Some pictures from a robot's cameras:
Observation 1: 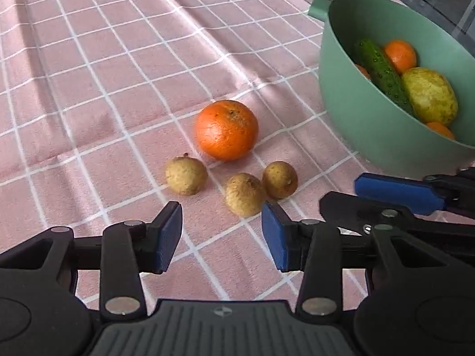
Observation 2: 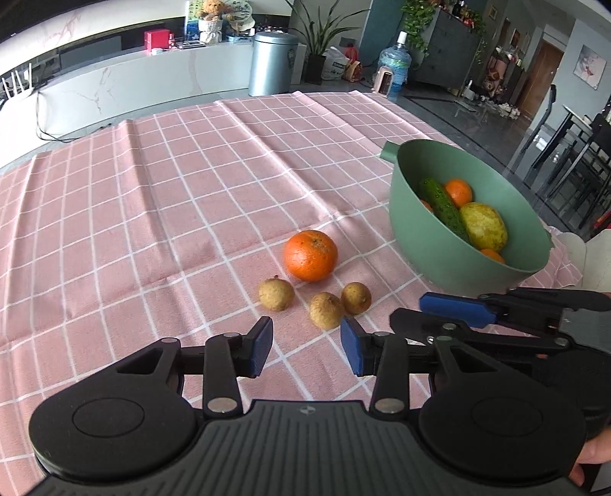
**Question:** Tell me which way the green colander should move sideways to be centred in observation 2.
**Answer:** Left.

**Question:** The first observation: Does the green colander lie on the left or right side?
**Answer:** Right.

